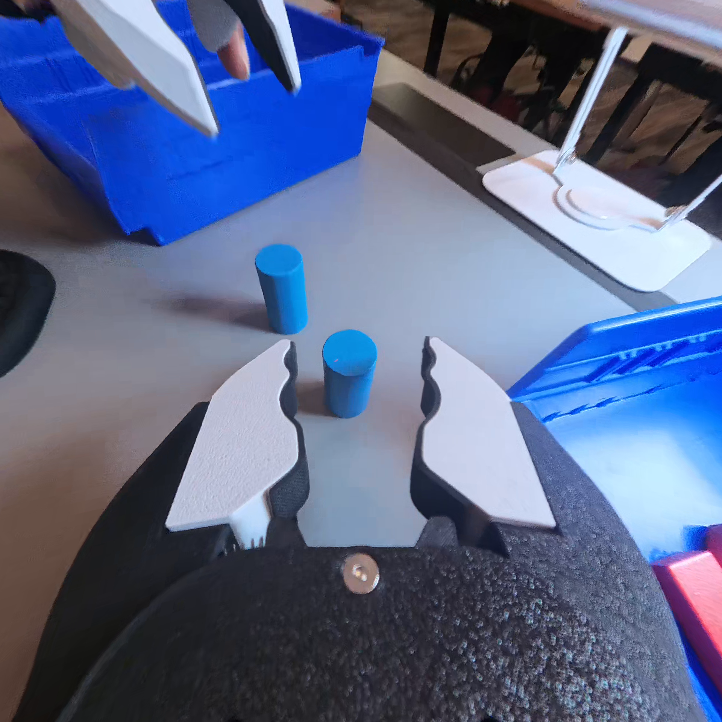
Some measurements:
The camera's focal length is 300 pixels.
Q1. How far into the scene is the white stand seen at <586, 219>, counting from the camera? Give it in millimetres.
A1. 335 millimetres

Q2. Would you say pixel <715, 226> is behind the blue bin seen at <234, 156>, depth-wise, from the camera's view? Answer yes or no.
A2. yes

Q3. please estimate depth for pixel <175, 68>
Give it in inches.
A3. 4.3 inches

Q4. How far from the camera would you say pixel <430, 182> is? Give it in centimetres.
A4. 36.4 centimetres

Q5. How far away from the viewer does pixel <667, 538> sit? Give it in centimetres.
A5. 18.0 centimetres

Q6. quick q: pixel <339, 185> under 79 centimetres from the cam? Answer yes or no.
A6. yes

